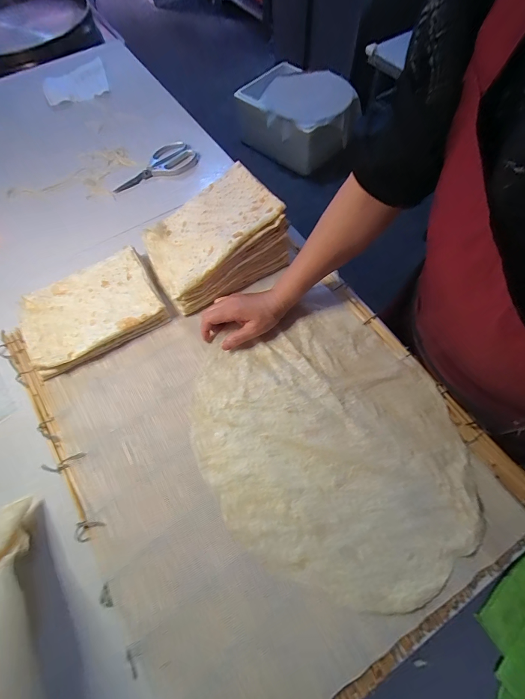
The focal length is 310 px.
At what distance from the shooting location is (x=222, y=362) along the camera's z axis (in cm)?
51.1

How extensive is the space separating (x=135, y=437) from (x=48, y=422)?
0.468 feet

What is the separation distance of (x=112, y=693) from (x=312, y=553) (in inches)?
11.70

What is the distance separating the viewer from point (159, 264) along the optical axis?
1.880 feet

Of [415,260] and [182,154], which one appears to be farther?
[182,154]

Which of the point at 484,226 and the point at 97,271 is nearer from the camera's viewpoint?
the point at 484,226

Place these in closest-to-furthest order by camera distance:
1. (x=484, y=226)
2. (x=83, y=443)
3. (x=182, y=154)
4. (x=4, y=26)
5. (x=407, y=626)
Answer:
(x=484, y=226) → (x=407, y=626) → (x=83, y=443) → (x=182, y=154) → (x=4, y=26)

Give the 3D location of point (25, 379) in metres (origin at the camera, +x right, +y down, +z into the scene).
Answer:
(-0.391, 0.050, 0.518)

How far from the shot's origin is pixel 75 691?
1.229ft

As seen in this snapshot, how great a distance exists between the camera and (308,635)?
36.4 cm

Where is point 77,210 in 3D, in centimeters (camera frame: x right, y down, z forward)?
(-41.5, -31.2, 70.4)

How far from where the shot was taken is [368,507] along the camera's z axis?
1.364 ft

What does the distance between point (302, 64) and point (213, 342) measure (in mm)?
2396

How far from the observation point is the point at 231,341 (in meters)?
0.501

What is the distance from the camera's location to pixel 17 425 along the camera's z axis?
1.596 ft

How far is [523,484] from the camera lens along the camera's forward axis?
0.425 metres

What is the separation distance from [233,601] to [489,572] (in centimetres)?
31.6

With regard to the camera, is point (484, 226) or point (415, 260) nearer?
point (484, 226)

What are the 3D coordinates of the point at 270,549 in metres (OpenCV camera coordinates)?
(0.011, 0.254, 0.398)

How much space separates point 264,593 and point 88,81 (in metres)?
1.292

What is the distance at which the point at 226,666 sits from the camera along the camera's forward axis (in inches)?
13.87

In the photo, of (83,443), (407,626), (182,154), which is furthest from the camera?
(182,154)

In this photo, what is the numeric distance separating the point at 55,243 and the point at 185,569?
71.4 cm
